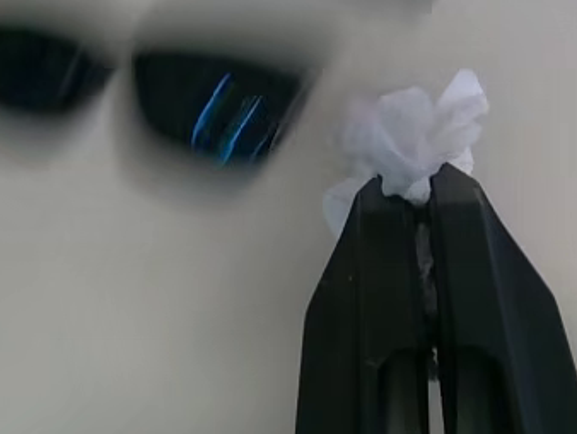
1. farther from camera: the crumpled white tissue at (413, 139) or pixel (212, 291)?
pixel (212, 291)
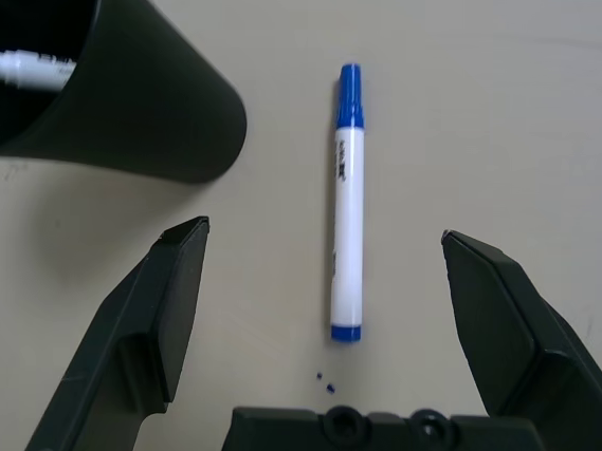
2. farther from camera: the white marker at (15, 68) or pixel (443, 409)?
pixel (443, 409)
